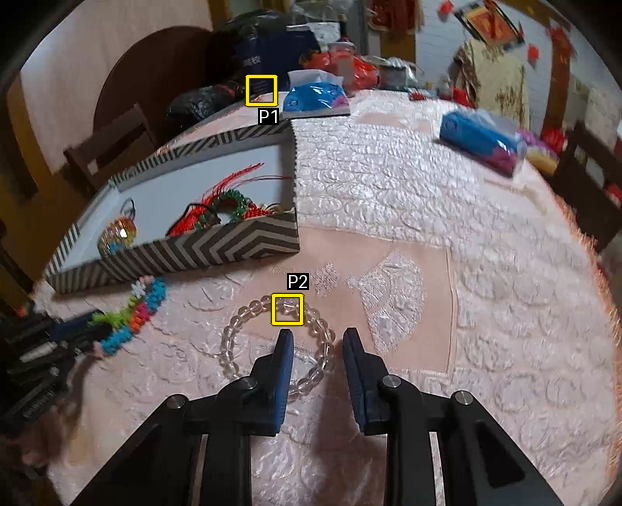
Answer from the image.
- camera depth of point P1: 66.5 centimeters
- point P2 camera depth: 14.2 centimeters
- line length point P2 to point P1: 88.7 centimeters
